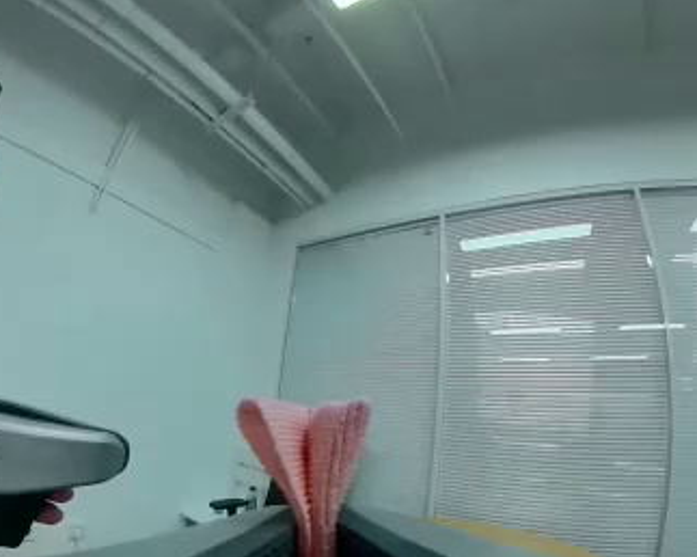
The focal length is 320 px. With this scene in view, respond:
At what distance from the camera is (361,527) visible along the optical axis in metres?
0.074

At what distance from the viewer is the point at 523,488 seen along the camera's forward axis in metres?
1.234

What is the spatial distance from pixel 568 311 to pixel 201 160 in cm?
250.9

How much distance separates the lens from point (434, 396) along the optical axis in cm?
166.6

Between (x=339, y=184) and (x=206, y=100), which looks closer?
(x=206, y=100)

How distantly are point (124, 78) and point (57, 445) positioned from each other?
2.606 m

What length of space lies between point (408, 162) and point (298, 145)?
1063 millimetres

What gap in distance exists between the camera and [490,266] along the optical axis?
1.816 metres

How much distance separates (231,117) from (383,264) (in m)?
1.324

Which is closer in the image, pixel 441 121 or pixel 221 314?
pixel 221 314

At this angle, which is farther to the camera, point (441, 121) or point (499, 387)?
point (441, 121)

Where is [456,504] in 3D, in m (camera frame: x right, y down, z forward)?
(0.562, 1.094, 1.339)

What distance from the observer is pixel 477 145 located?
2205mm

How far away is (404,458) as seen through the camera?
1.588 m

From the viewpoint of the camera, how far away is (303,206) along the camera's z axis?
2.789 m

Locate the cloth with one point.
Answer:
(303, 519)

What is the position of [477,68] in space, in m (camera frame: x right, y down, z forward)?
(1.000, -1.665, 2.359)

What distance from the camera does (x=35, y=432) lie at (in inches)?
3.66
